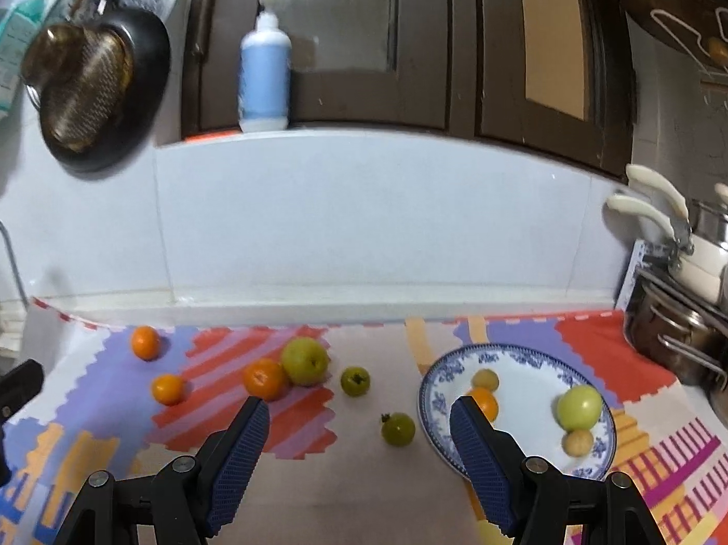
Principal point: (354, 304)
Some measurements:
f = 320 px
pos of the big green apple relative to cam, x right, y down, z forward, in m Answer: -0.051, 0.046, 0.298
